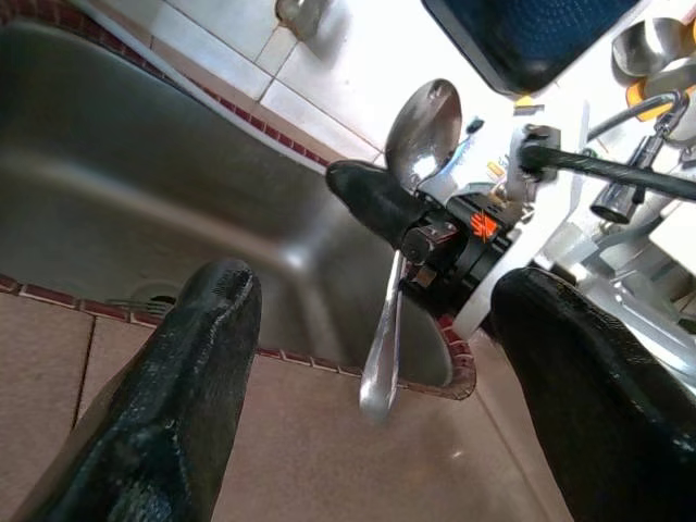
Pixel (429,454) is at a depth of 25 cm.
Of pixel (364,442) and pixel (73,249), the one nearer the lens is pixel (364,442).
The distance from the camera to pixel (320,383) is 23 cm.
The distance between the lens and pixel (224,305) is 8 cm.
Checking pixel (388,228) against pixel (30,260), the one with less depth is pixel (388,228).
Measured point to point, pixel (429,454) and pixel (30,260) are 34 cm apart.
